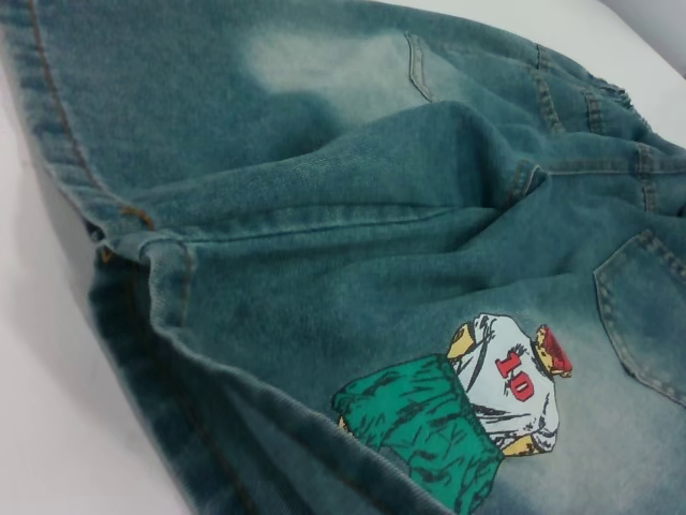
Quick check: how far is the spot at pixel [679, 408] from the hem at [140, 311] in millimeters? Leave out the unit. 266
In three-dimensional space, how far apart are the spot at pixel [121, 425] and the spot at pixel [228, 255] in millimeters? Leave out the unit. 69
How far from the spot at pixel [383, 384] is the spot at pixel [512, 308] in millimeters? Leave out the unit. 87
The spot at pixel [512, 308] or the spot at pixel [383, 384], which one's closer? spot at pixel [383, 384]
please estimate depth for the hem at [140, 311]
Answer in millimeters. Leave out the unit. 211
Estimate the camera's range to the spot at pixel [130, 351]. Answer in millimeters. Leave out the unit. 203
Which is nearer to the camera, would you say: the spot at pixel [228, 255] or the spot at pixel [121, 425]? spot at pixel [121, 425]
